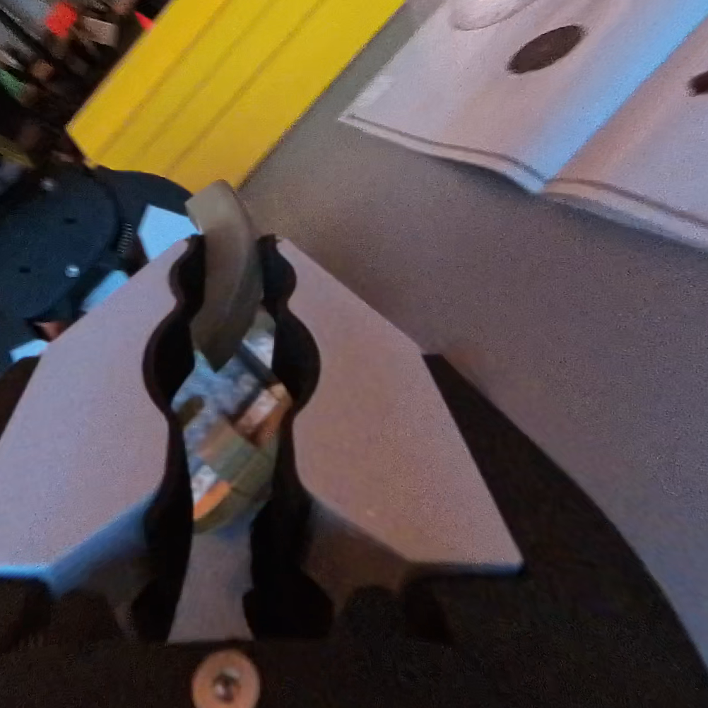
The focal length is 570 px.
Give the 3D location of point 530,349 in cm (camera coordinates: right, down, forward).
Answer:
(5.6, -0.4, 21.1)

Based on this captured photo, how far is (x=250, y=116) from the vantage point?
0.401 metres

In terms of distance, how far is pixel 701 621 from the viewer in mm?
152

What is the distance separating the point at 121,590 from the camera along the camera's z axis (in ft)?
0.233

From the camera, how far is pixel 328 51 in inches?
15.88

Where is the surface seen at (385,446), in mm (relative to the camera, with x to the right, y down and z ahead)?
(3, 12, 82)

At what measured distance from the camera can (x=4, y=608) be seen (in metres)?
0.057

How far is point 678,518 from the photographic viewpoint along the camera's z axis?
164mm

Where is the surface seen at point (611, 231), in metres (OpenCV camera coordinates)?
(0.085, -0.045, 0.216)

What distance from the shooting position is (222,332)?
0.463 feet

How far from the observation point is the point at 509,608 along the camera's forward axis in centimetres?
6.8

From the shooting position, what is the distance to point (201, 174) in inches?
16.04
